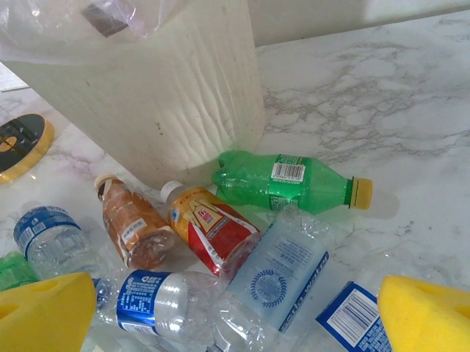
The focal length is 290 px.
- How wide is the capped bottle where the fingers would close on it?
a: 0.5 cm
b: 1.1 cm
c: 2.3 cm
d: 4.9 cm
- d
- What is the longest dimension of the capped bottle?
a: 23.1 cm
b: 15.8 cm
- b
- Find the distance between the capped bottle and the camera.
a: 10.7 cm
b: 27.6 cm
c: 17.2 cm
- b
